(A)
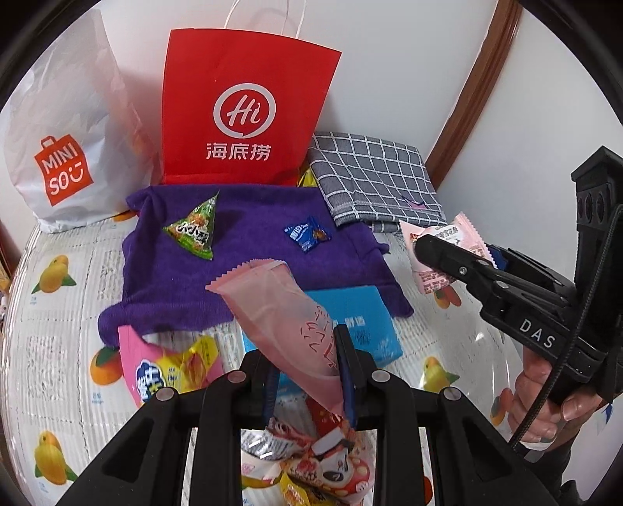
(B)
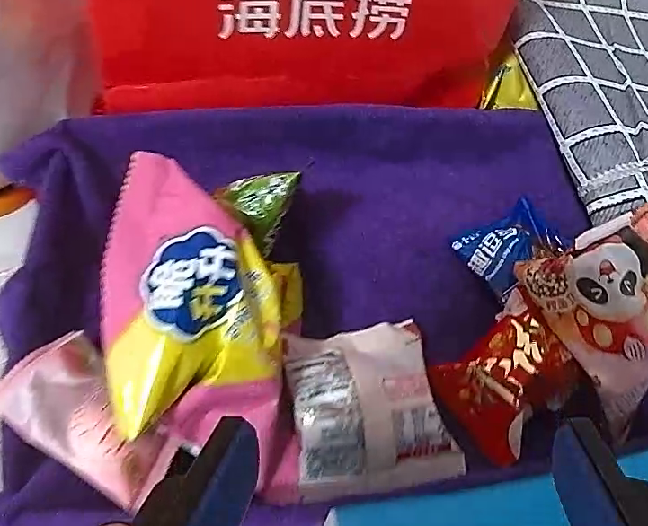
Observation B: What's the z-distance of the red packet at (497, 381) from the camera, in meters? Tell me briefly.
The camera is 0.218 meters from the red packet at (497, 381).
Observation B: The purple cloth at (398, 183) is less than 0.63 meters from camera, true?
yes
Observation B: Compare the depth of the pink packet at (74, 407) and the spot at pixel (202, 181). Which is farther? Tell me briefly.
The spot at pixel (202, 181).
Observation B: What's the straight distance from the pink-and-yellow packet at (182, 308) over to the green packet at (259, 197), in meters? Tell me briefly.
About 0.067 meters, straight-line.
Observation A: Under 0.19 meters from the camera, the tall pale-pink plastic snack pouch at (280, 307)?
yes
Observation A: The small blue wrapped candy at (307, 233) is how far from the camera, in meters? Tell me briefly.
Roughly 0.342 meters from the viewpoint.
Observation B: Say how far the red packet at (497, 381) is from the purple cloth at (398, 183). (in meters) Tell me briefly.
Around 0.133 meters.
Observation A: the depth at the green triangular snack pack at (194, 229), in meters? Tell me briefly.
It's 0.260 meters away.
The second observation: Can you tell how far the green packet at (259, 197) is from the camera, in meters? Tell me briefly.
0.224 meters, roughly.
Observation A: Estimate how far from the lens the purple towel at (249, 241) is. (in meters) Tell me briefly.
I'd estimate 0.322 meters.
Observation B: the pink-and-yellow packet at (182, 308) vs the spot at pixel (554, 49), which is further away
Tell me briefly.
The farther one is the spot at pixel (554, 49).
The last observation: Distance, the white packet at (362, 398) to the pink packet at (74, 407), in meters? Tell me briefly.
Roughly 0.110 meters.
